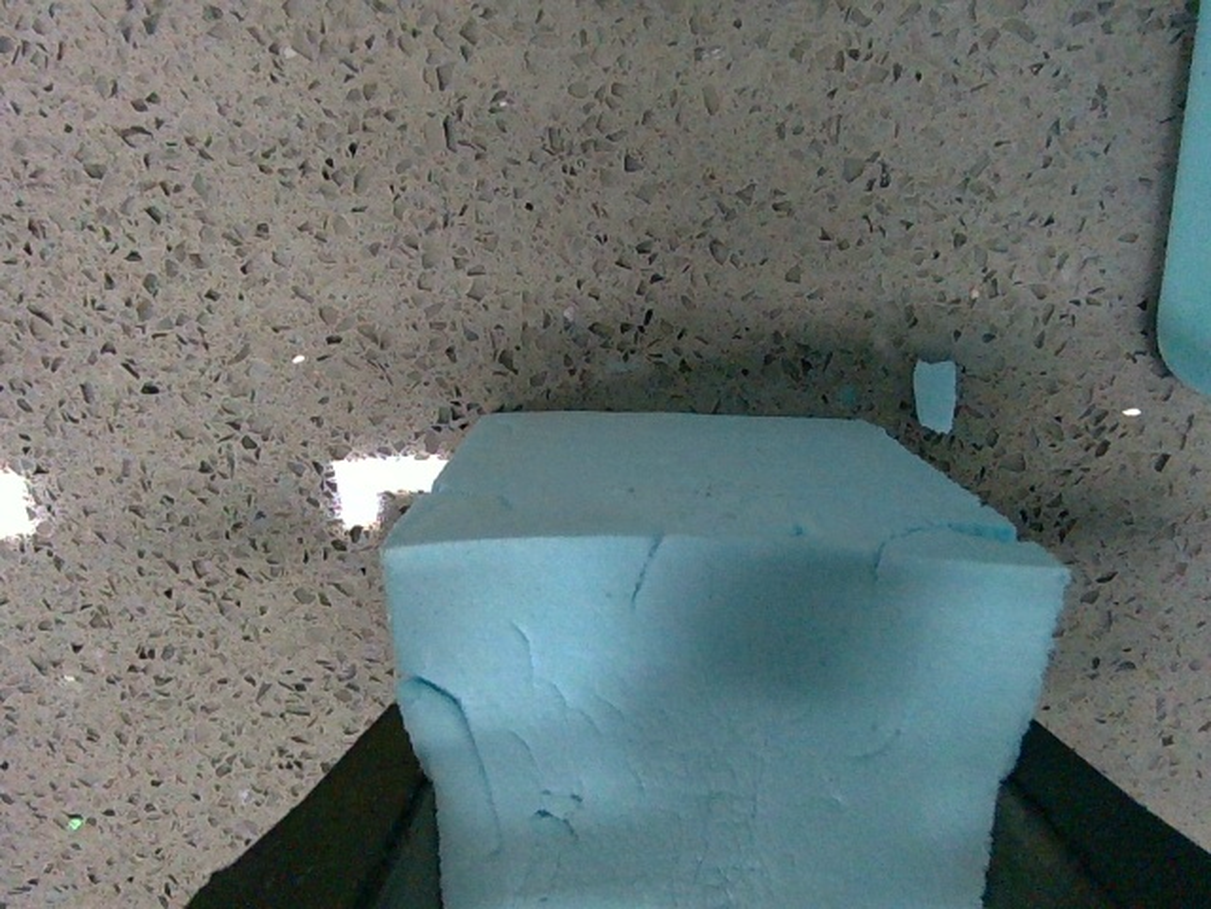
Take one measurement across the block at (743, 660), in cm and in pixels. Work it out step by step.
Actual size ≈ 5.7 cm
Endpoints: (398, 660), (1045, 660)
Size in the image = 1045 − 398 = 647 px
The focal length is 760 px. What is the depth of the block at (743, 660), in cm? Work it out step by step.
Depth = focal length × actual size ÷ size in the image = 760 × 5.7 ÷ 647 = 6.7 cm
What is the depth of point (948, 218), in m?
0.110
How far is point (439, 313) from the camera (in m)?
0.115
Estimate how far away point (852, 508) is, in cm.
7.3
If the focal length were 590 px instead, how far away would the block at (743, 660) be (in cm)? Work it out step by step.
Depth = focal length × actual size ÷ size in the image = 590 × 5.7 ÷ 647 = 5.2 cm
